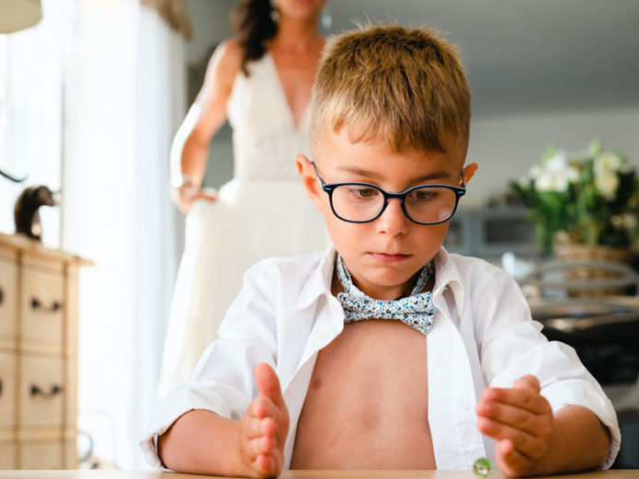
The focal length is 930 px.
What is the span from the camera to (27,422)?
7.40ft

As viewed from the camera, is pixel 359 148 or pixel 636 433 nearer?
pixel 359 148

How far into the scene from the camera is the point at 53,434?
2392mm

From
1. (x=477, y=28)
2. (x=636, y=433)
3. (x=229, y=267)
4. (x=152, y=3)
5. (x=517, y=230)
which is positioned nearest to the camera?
(x=229, y=267)

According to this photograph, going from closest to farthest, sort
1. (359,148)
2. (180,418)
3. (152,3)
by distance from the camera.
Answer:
1. (180,418)
2. (359,148)
3. (152,3)

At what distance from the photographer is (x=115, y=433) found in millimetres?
4102

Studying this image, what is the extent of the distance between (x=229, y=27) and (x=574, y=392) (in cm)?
554

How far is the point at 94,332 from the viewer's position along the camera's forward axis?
4.25 m

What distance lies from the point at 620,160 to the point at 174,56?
8.54ft

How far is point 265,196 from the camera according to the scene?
2.62 meters

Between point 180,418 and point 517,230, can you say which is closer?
point 180,418

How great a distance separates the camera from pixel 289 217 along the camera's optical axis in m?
2.54

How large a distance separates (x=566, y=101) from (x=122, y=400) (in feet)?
19.8

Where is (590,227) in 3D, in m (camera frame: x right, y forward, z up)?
(0.90, 3.06, 0.04)

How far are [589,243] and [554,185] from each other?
0.23 metres

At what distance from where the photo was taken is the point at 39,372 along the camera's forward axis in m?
2.33

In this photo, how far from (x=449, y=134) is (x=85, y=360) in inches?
137

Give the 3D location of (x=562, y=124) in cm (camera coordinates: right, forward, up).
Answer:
(245, 928, 116)

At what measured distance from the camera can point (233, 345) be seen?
1.00 meters

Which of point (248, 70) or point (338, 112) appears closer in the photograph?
point (338, 112)

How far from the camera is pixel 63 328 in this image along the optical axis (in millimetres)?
2492

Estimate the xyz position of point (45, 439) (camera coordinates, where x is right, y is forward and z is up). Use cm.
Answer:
(-68, 234, -50)

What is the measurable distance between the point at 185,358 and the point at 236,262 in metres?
0.29
